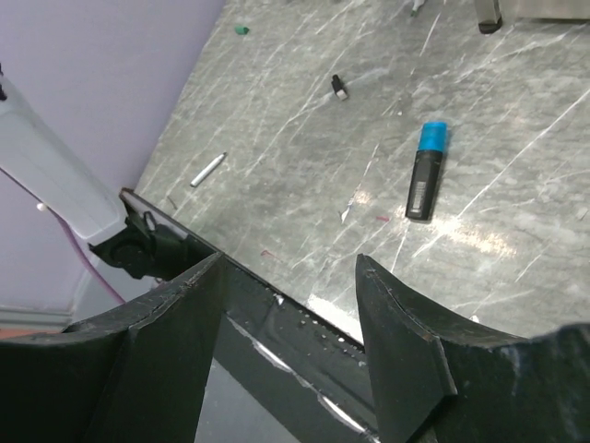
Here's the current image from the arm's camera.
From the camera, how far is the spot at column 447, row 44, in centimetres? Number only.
41.9
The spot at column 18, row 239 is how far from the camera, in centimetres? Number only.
65.7
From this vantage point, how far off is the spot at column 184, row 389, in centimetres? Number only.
9.8
